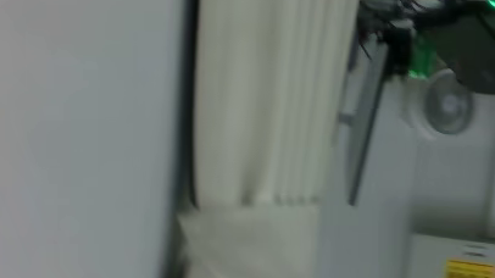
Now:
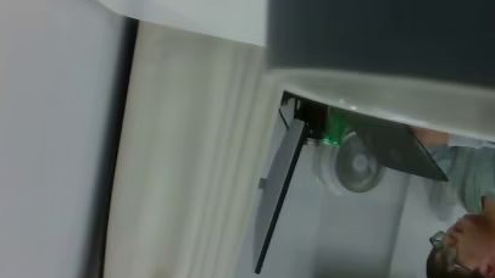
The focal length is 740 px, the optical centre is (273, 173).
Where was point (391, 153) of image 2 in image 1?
[483, 74]
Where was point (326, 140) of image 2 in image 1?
[412, 73]
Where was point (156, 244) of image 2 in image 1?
[244, 136]
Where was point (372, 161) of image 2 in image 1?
[463, 99]
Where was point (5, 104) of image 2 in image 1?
out of view
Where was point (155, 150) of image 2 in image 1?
[234, 37]
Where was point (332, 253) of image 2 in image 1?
[428, 201]
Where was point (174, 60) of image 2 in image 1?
out of view
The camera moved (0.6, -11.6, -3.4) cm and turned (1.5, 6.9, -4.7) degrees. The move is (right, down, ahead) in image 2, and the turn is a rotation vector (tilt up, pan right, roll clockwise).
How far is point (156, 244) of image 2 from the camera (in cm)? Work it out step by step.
Match in image 1: (244, 136)
Lens distortion: small
With the camera's turn undone = (244, 136) rotated by (-1.5, -6.9, 4.7) degrees = (156, 149)
Parallax in y = 149 - 244 = -95 px
Pixels from centre = 149 - 173 = -24 px
Depth = (focal length * move down - pixels from centre * move ahead) / parallax = (740 * (-11.6) - (-24) * (-3.4)) / (-95) = (-8584 - 81.6) / (-95) = -8665.6 / (-95) = 91.2 cm
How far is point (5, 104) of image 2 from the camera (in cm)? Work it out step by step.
Match in image 1: out of view, so can't triangulate
Depth ~ 58.6 cm
